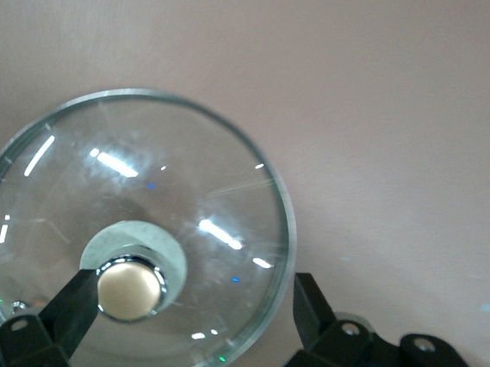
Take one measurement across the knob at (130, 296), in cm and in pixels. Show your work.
Real size ~ 3.5 cm
Edge pixels: (130, 262), (130, 321)
Apparent size = 321 - 262 = 59 px
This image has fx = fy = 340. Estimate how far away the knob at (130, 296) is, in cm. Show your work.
Distance = focal length * real size / apparent size = 340 * 3.5 / 59 = 20.2 cm
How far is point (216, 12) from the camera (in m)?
0.24
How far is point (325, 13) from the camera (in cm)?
25.4
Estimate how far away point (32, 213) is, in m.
0.24
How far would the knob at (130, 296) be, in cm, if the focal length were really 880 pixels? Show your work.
Distance = focal length * real size / apparent size = 880 * 3.5 / 59 = 52.2 cm
